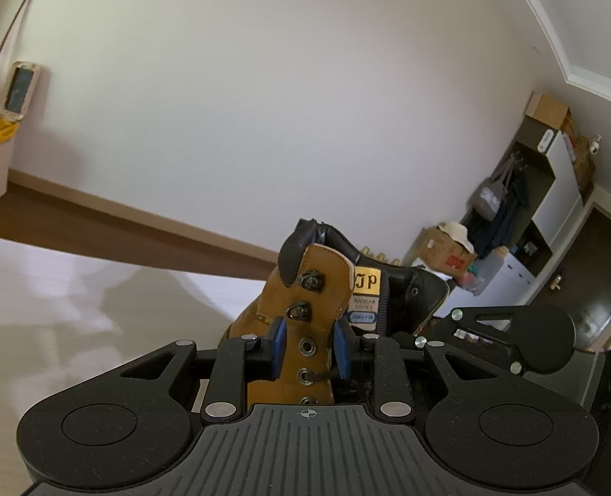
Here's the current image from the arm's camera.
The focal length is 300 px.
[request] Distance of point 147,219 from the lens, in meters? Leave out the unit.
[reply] 1.46
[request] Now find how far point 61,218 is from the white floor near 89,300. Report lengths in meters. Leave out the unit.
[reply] 1.33
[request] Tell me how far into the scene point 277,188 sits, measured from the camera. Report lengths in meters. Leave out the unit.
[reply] 1.59
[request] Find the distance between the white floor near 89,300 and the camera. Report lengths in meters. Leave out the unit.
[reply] 0.24
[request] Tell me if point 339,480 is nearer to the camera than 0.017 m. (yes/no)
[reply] No.
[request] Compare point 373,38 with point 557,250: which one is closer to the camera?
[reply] point 373,38
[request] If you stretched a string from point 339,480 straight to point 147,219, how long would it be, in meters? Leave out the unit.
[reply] 1.67
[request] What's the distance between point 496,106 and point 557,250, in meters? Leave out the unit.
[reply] 1.94
